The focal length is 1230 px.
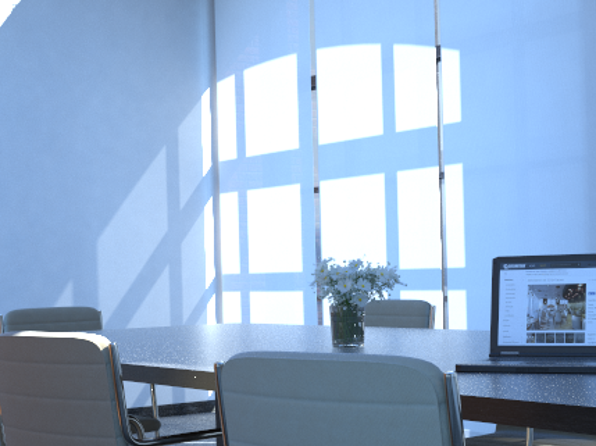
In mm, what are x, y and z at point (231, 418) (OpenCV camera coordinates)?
(-125, 366, 2292)

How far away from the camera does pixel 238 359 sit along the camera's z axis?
2.24 meters

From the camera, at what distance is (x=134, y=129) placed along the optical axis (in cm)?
924

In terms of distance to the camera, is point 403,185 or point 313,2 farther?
point 313,2

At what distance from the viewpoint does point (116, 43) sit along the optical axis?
9183 mm

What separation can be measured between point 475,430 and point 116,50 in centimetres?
397

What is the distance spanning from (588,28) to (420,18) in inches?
53.6

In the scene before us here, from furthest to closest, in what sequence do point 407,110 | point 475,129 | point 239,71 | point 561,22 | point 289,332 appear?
point 239,71
point 407,110
point 475,129
point 561,22
point 289,332

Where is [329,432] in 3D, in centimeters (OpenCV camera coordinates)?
(5, 36, 210)

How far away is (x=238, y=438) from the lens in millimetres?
2282

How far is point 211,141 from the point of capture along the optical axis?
9.64m

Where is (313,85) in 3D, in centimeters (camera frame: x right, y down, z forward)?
(12, -104, 938)

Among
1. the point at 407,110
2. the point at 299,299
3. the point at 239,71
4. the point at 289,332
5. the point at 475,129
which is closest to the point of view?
the point at 289,332

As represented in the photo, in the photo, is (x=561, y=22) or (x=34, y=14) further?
(x=34, y=14)

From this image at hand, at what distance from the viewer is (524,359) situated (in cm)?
308

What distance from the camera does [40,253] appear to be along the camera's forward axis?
875 centimetres

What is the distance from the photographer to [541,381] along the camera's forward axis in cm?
268

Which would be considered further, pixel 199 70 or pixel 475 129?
pixel 199 70

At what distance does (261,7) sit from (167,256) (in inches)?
78.2

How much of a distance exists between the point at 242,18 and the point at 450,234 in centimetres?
278

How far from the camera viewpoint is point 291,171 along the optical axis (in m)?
8.77

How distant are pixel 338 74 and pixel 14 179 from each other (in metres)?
2.39

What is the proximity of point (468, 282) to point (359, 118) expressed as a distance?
1474 mm
